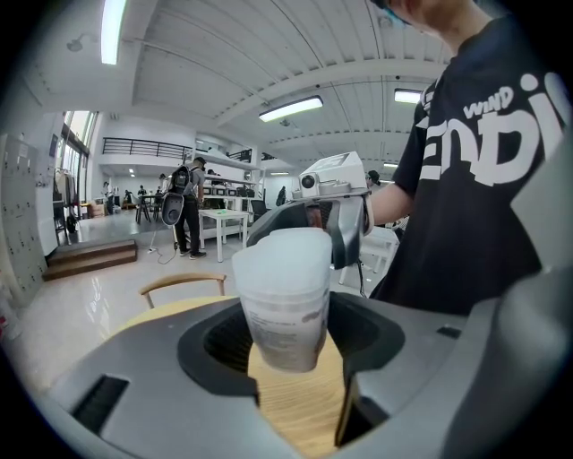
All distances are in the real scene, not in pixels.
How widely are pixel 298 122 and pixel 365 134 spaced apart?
1.714 metres

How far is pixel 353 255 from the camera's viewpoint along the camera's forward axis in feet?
0.296

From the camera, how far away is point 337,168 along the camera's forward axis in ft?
0.537

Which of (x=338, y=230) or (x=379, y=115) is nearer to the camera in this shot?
(x=338, y=230)

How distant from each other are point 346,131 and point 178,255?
4.551 meters

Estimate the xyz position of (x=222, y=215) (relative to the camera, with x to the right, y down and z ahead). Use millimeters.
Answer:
(-1053, -205, 1992)

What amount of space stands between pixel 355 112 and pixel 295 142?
6.609 feet

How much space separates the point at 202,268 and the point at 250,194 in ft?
8.139

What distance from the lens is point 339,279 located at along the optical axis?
6.324 ft

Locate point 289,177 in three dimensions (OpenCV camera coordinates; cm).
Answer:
(0.9, -222.0, 558.6)

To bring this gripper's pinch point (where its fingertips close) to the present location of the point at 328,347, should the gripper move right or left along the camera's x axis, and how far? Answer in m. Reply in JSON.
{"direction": "right", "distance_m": 0.087}

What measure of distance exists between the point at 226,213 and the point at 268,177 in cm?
406.2

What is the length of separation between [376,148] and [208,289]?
511.3 cm

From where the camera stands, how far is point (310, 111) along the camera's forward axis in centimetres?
224.6

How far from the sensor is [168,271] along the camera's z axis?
1498 mm

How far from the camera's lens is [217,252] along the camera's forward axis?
2.388 metres

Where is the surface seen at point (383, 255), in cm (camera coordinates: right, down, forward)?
(119.3, 34.7, 149.4)

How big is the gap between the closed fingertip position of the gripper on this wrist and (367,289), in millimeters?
2063

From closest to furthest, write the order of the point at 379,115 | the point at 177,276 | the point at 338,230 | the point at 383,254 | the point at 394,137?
the point at 338,230, the point at 177,276, the point at 383,254, the point at 379,115, the point at 394,137

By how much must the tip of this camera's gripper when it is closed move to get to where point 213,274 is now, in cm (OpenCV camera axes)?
(-36.9, 16.6, 46.5)

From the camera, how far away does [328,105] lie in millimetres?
1969

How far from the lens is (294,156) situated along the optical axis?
514.1cm

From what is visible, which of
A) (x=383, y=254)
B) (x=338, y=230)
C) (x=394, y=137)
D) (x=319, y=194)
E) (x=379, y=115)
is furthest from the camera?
(x=394, y=137)

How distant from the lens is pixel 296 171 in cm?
551.3

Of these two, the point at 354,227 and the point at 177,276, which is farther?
the point at 177,276

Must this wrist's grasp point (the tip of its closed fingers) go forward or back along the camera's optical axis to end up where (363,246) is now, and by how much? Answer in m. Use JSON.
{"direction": "forward", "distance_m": 1.545}

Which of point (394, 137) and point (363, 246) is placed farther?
point (394, 137)
